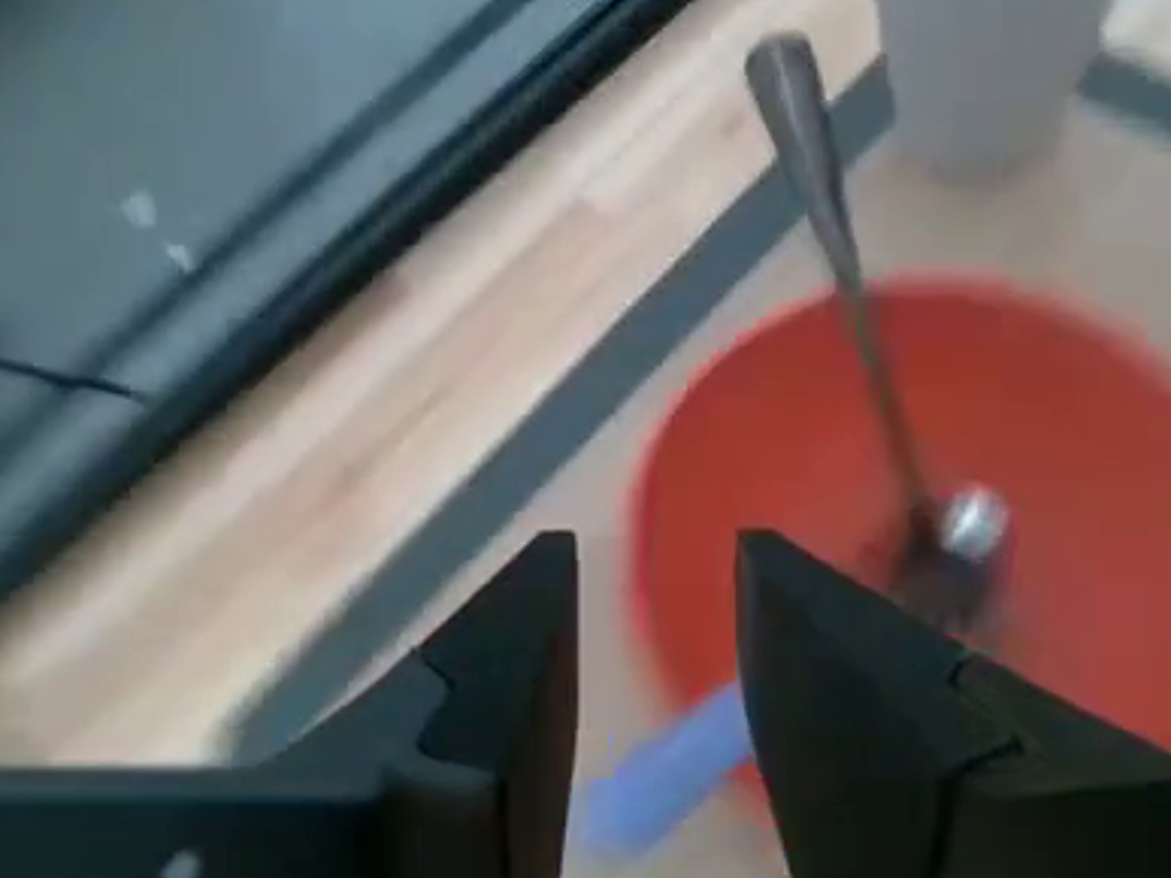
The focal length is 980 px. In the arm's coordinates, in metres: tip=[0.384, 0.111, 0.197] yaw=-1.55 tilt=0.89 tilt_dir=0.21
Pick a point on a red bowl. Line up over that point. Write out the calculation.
Red bowl: at (1060, 419)
Going straight down, the gripper lands at: (777, 819)
Gap right in the image ~ 0.094 m
Gap up in the image ~ 0.099 m
Image right, in the arm's axes = (cos(yaw), sin(yaw)) = (cos(-1.55), sin(-1.55)) = (0.021, -1.000)
Image up, in the arm's axes = (-sin(yaw), cos(yaw)) = (1.000, 0.021)
Move = gap right * image right + gap up * image up = 0.094 * (0.021, -1.000) + 0.099 * (1.000, 0.021) = (0.101, -0.092) m
Goal = tip + move = (0.384, 0.111) + (0.101, -0.092) = (0.485, 0.019) m
Distance to move = sqrt(0.101**2 + (-0.092)**2) = 0.137 m
Already lined up (within 0.02 m)? 0.137 >= 0.02, so no
